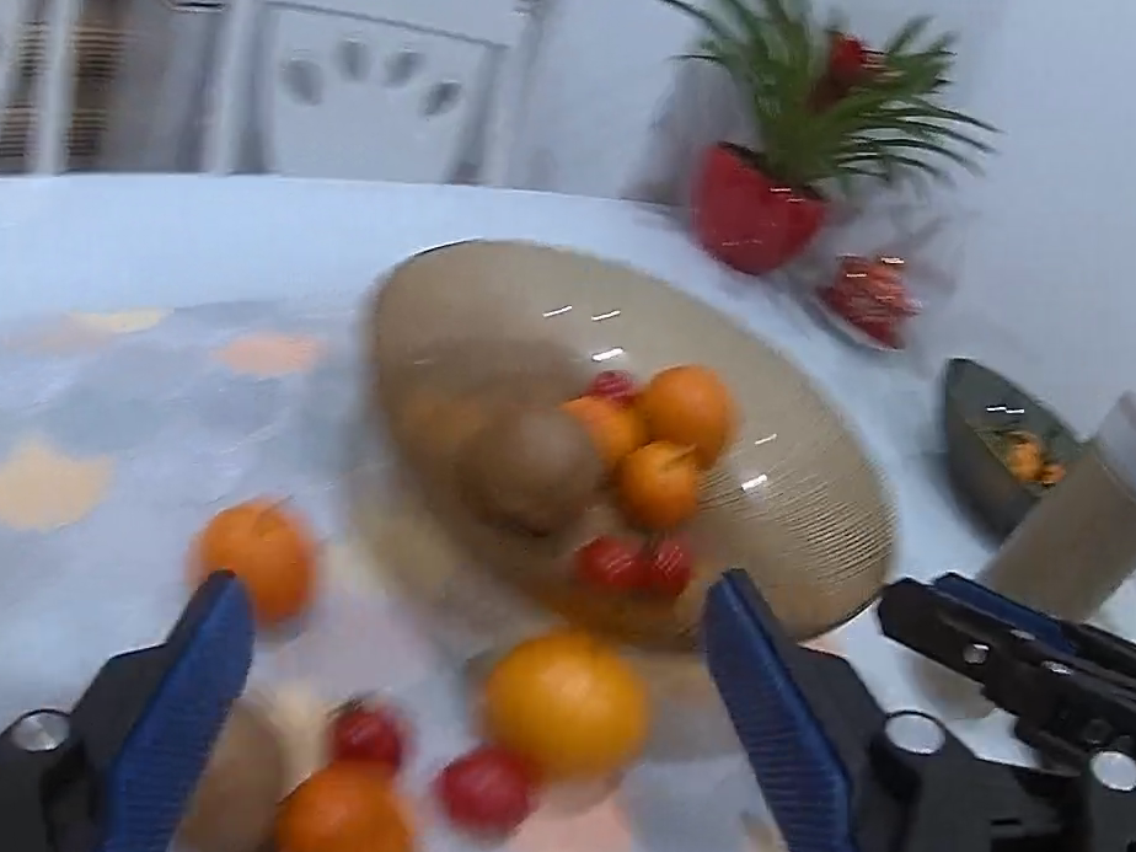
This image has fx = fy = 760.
Does a leftward nudge carry the tangerine seen at (347, 839) toward the centre or away from the centre of the image?
Answer:
away from the centre
A rope from the camera is just long enough to reach the tangerine seen at (347, 839). Would it reach the kiwi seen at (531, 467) too?
Answer:
no
If the camera swivels sideways, in which direction, right or left, does the tangerine seen at (347, 839) get centred before it is lost?
Answer:
left
Suppose you skip the kiwi except when it is nearer the camera than the tangerine seen at (347, 839). Do you skip the kiwi?
Answer:
yes
When handing tools across in bottom-to-top image order, which of the kiwi or the tangerine seen at (347, 839) passes over last?
Answer:
the kiwi
